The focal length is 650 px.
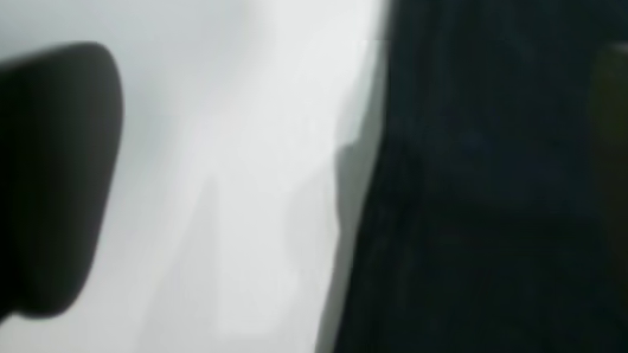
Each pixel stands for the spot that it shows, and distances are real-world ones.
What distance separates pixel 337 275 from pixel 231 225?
3.5 centimetres

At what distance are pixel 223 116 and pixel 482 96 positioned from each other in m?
0.080

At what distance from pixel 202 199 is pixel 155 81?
0.125 ft

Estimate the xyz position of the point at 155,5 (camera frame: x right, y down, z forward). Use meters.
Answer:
(-0.047, -0.052, 0.193)

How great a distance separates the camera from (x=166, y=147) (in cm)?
19.6

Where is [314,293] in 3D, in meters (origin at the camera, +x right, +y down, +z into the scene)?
(0.001, 0.034, 0.200)

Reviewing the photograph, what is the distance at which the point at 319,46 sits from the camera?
0.196 metres

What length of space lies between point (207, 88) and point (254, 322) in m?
0.071

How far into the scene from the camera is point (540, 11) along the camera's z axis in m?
0.197

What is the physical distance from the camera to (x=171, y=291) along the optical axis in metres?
0.198

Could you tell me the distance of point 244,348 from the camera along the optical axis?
200mm

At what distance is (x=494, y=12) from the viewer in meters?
0.195

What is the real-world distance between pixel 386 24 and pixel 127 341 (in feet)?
0.396

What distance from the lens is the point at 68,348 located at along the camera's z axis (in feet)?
0.651

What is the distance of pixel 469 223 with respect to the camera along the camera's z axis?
0.196 metres

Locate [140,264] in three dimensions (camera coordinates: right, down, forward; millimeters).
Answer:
(-50, 25, 198)

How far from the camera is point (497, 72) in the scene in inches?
7.71
